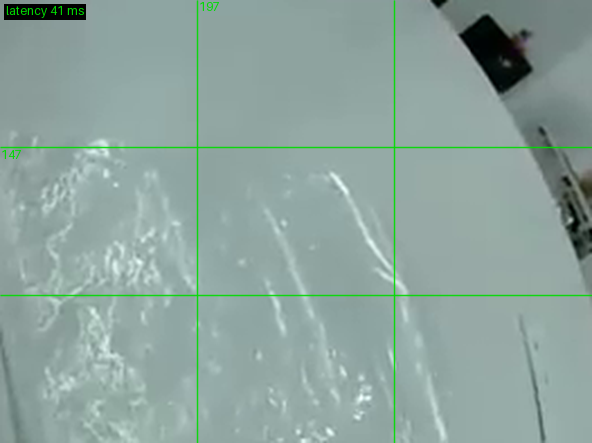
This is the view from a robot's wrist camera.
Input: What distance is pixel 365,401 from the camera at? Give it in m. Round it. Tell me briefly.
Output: The depth at pixel 365,401 is 0.22 m.
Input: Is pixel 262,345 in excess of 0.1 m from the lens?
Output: Yes
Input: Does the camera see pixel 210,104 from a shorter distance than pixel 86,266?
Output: No
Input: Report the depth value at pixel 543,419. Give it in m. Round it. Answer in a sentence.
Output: Seen from the camera, pixel 543,419 lies at a depth of 0.40 m.
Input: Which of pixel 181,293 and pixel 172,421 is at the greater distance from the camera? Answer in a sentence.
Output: Comparing pixel 172,421 and pixel 181,293, the more distant object is pixel 181,293.
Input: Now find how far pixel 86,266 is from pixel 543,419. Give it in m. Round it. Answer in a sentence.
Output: Measured in 3D, the distance from pixel 543,419 to pixel 86,266 is 0.45 m.
